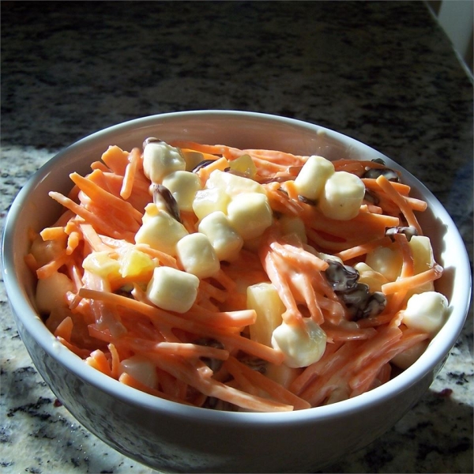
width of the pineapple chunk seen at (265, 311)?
about 10mm
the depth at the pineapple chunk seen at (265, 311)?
about 255mm
